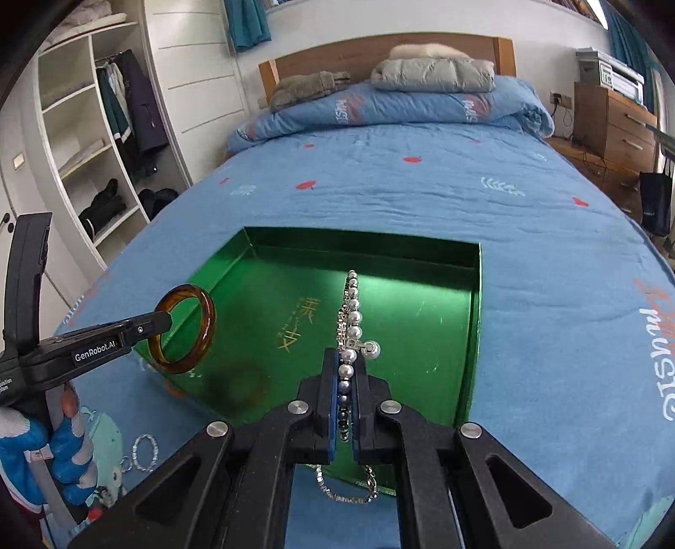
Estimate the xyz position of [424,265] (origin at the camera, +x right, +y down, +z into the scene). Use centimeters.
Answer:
(8.3, -2.3, 25.8)

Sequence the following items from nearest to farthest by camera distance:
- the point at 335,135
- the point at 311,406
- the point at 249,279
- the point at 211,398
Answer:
the point at 311,406
the point at 211,398
the point at 249,279
the point at 335,135

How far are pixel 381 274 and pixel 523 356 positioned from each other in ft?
0.520

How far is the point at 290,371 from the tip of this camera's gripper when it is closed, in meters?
0.089

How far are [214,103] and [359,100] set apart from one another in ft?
3.283

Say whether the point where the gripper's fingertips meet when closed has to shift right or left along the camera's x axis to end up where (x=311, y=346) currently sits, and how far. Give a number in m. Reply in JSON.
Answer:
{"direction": "left", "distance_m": 0.028}

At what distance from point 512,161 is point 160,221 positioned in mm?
997

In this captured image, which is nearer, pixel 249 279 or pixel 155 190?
pixel 249 279

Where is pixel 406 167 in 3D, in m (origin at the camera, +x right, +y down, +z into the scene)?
(0.134, -0.258, 0.504)

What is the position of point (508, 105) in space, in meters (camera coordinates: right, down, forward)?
(0.681, -0.753, 0.713)

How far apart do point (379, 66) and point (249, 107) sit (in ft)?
3.638

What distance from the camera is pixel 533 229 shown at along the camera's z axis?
0.946 feet

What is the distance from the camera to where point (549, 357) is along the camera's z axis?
0.160 meters

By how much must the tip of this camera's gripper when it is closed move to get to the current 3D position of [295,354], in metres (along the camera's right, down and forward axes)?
(-0.042, 0.019, 0.083)

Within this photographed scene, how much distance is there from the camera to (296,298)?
0.854 feet

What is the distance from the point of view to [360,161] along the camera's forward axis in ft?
1.892

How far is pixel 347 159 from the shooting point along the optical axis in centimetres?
60.0

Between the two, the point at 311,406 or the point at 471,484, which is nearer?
the point at 471,484

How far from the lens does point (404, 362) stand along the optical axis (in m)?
0.188

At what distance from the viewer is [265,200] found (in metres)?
0.483

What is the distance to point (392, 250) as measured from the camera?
10.59 inches

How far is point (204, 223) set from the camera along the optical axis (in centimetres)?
48.0

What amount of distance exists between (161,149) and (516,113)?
1.797 metres

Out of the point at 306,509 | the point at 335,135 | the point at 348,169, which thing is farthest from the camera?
the point at 335,135

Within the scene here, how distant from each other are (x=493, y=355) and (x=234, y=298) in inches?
10.54

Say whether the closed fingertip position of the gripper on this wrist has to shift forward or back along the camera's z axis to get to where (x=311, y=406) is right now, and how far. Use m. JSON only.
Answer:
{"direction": "back", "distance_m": 0.054}

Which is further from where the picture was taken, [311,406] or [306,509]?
[306,509]
